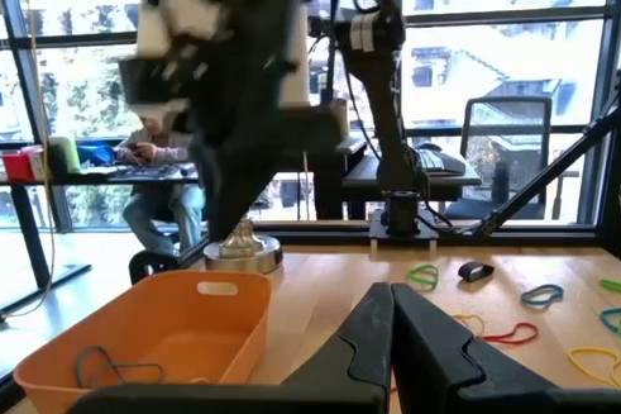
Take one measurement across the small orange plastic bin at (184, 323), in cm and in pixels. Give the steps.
Real span ≈ 21.9 cm
Edges: (17, 381), (267, 309)
Span in the image = sqrt((267 - 17)^2 + (381 - 309)^2) = 260 px
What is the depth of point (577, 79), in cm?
251.4
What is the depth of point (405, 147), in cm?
64.5
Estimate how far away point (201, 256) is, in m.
0.71
